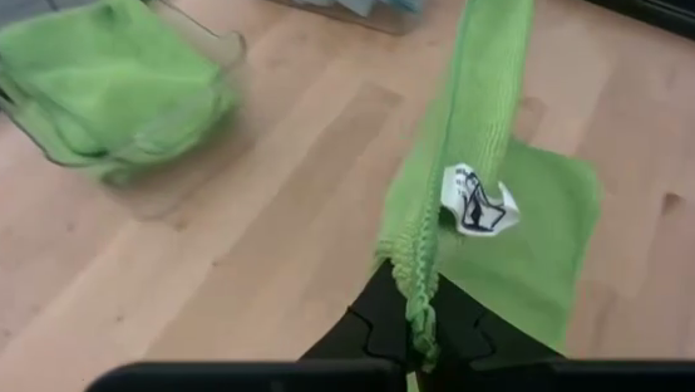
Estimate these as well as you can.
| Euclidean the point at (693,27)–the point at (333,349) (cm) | 65.7 |
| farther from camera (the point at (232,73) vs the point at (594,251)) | point at (232,73) |
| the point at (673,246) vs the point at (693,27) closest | point at (673,246) |
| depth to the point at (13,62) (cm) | 37.4 |
